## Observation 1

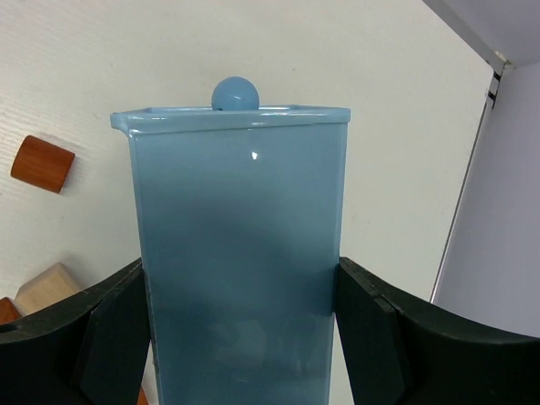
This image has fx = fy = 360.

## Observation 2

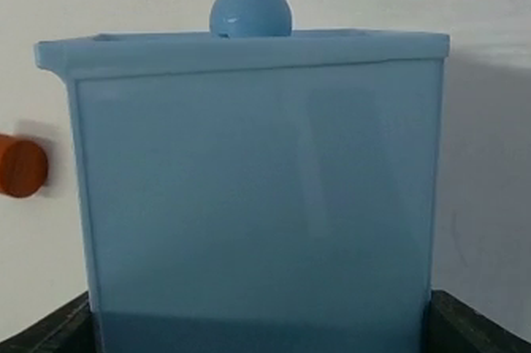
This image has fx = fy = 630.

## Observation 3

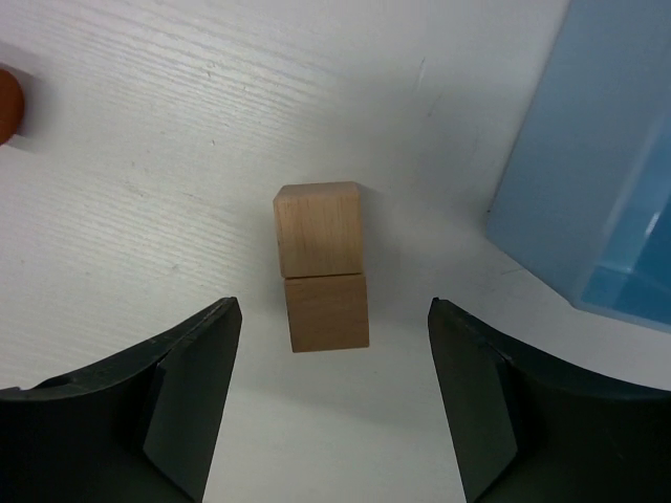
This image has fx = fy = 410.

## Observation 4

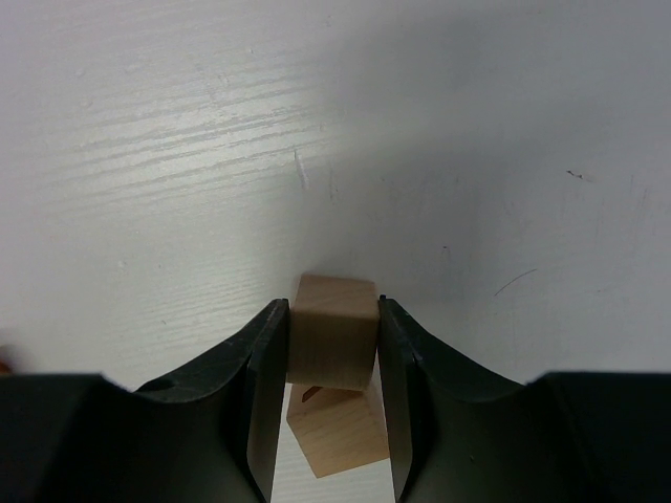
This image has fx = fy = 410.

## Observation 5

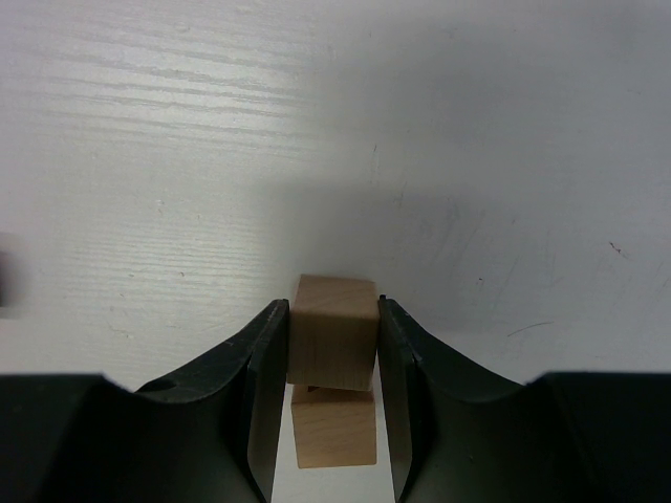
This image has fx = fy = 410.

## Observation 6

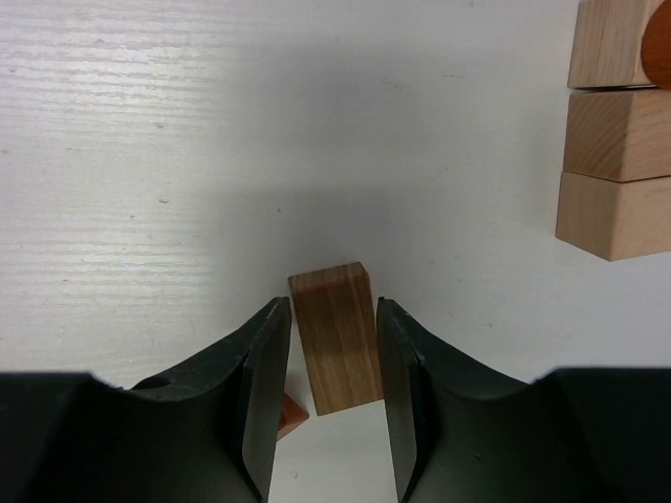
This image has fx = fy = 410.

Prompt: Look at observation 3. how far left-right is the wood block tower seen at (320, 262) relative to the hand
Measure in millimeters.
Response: 4 millimeters left

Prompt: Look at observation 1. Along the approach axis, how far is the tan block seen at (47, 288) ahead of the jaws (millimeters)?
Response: 29 millimeters

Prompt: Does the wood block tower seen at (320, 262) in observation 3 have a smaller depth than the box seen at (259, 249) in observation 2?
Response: nope

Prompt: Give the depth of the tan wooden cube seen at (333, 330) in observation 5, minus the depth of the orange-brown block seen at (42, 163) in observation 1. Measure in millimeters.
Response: -98 millimeters

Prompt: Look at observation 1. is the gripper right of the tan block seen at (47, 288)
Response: yep

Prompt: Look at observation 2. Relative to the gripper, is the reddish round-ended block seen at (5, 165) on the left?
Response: yep

